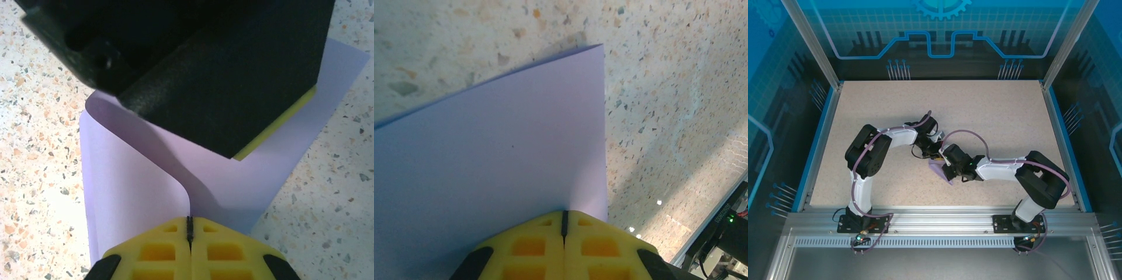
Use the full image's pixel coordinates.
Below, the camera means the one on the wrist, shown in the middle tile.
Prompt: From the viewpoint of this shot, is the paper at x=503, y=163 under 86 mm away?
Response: Yes.

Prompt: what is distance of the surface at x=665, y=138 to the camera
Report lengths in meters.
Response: 0.129 m or so.

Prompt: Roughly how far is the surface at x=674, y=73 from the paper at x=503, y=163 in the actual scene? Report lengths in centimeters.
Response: About 9.0 cm, straight-line.

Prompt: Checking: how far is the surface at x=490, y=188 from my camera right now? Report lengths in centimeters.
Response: Roughly 6.5 cm.

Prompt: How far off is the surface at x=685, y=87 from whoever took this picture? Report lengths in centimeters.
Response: It's 12.0 cm away.

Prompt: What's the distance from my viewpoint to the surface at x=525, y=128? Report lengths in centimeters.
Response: I'd say 6.5 cm.

